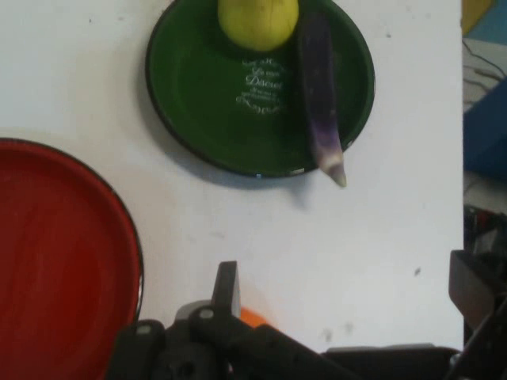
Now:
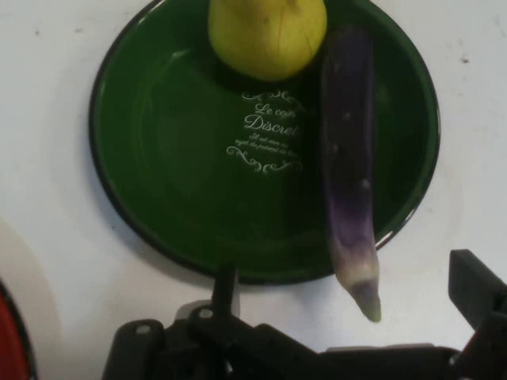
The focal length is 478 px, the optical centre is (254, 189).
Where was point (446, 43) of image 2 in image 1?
[376, 25]
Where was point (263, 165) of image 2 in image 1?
[261, 108]
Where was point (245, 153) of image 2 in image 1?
[248, 101]
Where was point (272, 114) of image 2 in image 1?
[264, 74]
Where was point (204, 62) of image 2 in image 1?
[214, 40]
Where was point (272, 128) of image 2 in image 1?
[265, 84]
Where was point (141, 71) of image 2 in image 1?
[174, 46]
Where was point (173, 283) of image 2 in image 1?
[209, 186]
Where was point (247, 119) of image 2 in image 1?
[247, 78]
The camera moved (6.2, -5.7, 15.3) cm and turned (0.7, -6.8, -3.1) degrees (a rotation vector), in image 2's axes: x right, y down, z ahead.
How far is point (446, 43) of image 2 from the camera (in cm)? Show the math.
In image 1: (376, 25)
Lens distortion: small
With the camera's turn undone = (376, 25) rotated by (-0.7, 6.8, 3.1) degrees = (447, 34)
Disparity in y = 34 − 43 = -9 px, too small to triangulate
Depth ≈ 37.0 cm
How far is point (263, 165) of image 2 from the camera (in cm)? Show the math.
In image 1: (261, 108)
Lens distortion: small
With the camera's turn undone = (261, 108) rotated by (-0.7, 6.8, 3.1) degrees = (322, 115)
Disparity in x = 322 − 263 = 59 px
Pixels from centre = 322 − 254 = 68 px
Depth = (focal length × move right − pixels from centre × move ahead) / disparity = (478 × 6.2 − 68 × 15.3) / 59 = (2963.6 − 1040.4) / 59 = 1923.2 / 59 = 32.6 cm
